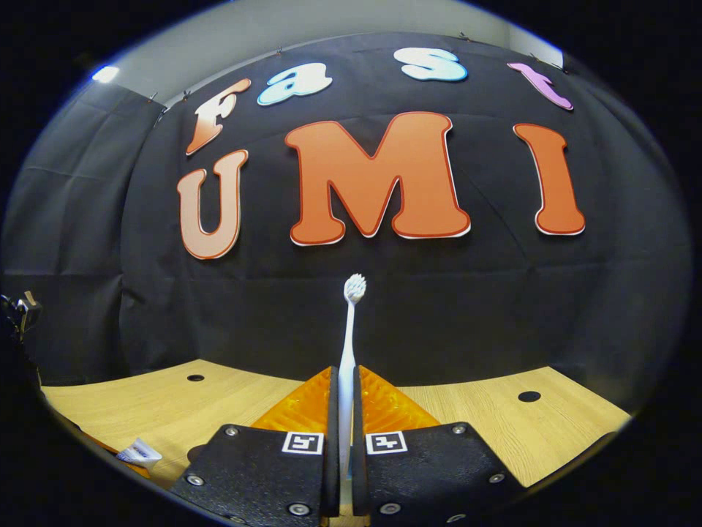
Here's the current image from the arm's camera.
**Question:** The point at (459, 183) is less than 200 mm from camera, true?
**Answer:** No

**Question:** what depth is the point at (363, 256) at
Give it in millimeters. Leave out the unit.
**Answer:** 443

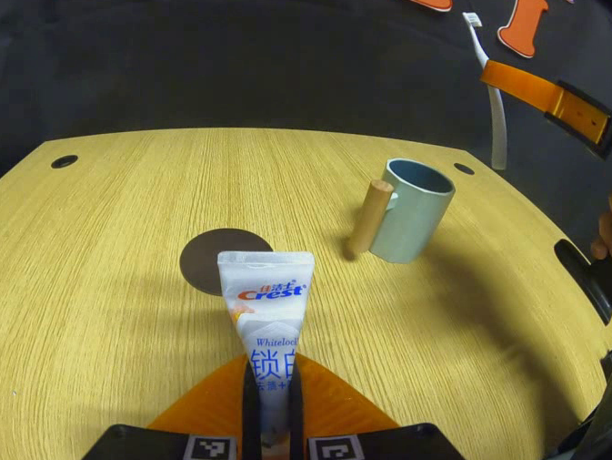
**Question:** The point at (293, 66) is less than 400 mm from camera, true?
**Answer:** No

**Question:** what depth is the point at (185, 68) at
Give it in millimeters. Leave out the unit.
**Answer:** 500

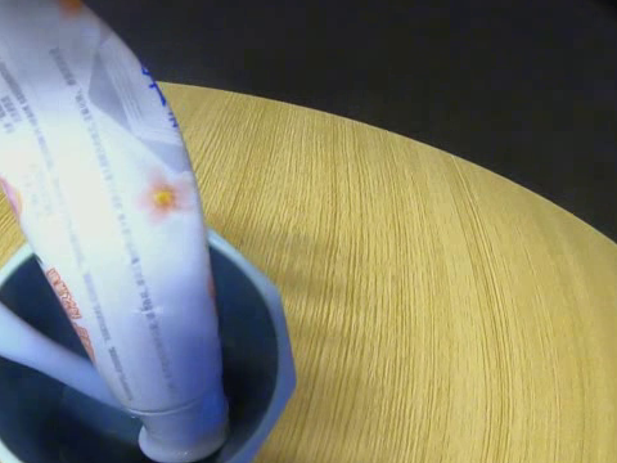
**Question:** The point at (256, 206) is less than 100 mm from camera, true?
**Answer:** No

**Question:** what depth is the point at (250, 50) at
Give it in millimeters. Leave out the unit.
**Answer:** 313

